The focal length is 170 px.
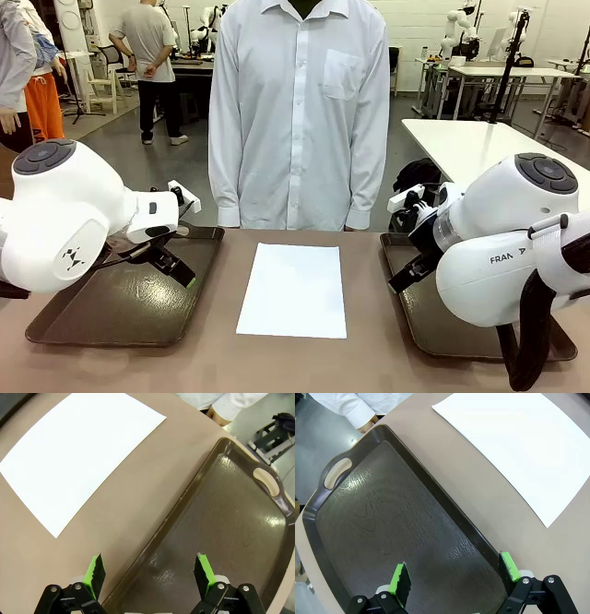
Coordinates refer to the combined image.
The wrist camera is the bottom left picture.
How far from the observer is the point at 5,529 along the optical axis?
0.215 metres

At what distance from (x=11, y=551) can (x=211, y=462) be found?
1.278 ft

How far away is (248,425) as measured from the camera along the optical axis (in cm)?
155.6

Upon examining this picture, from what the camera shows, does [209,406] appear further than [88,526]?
Yes

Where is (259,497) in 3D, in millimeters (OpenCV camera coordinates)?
(232, -24, 292)

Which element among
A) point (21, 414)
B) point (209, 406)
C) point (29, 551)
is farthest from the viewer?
point (209, 406)

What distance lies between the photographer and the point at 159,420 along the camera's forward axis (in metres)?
0.293

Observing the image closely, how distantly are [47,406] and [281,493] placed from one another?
555mm

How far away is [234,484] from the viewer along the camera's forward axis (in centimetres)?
28.6

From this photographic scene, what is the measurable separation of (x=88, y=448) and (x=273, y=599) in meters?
0.508

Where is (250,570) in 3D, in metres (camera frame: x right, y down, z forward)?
(0.196, 0.118, 0.261)

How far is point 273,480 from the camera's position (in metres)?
0.289

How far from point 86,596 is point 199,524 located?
217 mm

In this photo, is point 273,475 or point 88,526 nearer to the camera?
point 88,526

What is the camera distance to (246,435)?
150.7cm

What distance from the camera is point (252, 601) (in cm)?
7.0

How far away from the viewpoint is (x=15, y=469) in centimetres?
23.5
